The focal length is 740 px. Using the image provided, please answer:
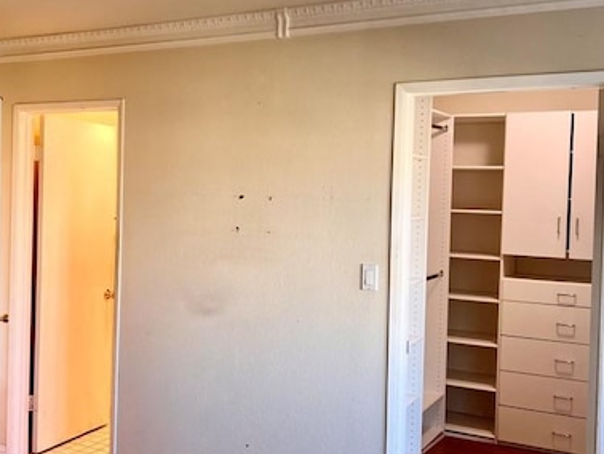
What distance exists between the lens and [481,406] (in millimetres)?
5202

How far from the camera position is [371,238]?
318cm

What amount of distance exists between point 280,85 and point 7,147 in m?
1.72

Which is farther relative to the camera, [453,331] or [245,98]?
[453,331]

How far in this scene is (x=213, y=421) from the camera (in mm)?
3517

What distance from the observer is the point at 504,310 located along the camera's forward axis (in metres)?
4.83

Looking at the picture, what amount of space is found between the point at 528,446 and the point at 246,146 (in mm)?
2764

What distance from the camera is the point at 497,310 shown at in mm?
5107

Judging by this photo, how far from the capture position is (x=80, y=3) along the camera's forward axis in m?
3.16

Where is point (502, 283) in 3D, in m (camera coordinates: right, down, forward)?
(1.26, 0.36, 4.83)

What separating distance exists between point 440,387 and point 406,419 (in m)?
1.65

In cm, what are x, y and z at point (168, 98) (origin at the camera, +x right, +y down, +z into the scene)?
(-65, -63, 357)

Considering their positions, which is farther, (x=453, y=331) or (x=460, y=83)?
(x=453, y=331)

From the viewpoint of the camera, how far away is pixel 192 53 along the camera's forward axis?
3.51 m

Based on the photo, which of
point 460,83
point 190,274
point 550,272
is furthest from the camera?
point 550,272

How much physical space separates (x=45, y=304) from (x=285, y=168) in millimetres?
1832

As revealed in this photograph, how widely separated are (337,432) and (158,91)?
1806 millimetres

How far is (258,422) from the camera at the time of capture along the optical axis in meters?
3.42

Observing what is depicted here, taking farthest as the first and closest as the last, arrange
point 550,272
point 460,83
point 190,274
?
point 550,272
point 190,274
point 460,83

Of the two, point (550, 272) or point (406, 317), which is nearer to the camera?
point (406, 317)

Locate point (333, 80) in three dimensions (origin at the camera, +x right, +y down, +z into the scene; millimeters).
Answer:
(131, -630, 3226)

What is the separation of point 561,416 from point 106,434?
284cm

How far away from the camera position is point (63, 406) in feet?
14.5
